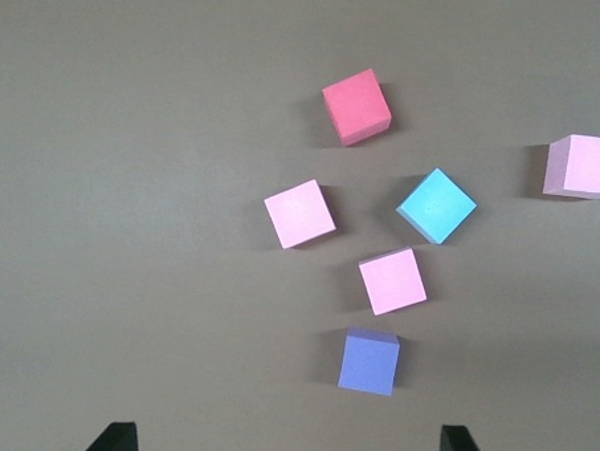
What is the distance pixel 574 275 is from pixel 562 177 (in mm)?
129

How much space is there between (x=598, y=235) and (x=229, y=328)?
467 millimetres

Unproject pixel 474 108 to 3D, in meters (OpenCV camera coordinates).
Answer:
(0.212, -0.141, 0.623)

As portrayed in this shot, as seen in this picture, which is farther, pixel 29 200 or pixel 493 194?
pixel 29 200

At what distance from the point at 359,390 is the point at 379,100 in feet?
1.151

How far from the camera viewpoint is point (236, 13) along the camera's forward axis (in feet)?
2.155

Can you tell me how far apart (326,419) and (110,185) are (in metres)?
0.407

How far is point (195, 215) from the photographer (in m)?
0.658

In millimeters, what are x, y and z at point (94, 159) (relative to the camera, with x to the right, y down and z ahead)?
(-262, -83, 673)

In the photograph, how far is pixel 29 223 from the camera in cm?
68.1

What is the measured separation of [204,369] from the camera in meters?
0.653

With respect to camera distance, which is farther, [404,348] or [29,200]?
[29,200]

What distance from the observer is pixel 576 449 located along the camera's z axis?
60.1 cm

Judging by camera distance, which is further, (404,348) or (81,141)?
(81,141)

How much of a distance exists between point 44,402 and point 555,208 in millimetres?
699

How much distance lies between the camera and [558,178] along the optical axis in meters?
0.569

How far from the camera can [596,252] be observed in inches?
23.75

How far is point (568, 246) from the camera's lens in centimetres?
60.7

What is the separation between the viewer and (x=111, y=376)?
666 mm

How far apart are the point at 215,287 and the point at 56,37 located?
0.378 metres

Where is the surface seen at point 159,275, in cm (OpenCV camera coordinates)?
(-17.9, 6.4, 66.1)
